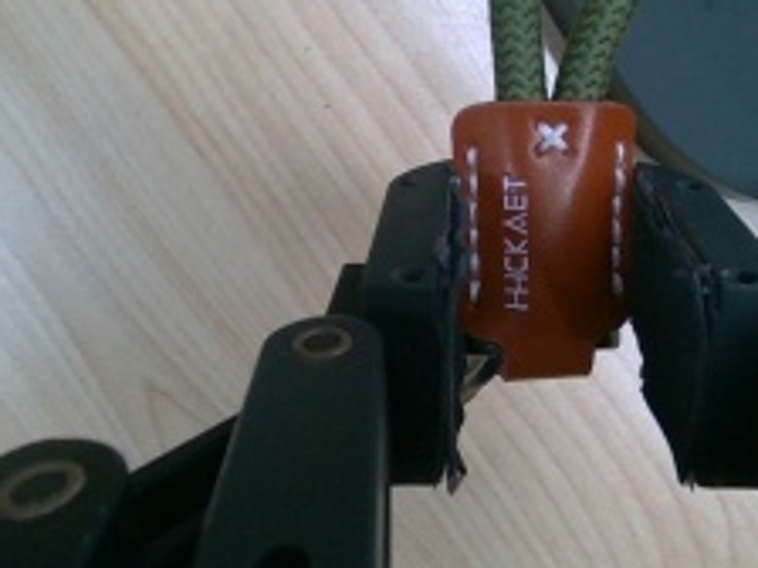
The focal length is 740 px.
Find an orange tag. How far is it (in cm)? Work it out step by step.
Position in the image: (539, 150)
Edge pixels: (544, 103), (544, 376)
Apparent size = 376 - 103 = 273 px
True size ≈ 3.6 cm
Depth = focal length * true size / apparent size = 740 * 3.6 / 273 = 9.8 cm
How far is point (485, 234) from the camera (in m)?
0.095
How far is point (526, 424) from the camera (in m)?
0.252
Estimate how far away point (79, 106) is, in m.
0.238
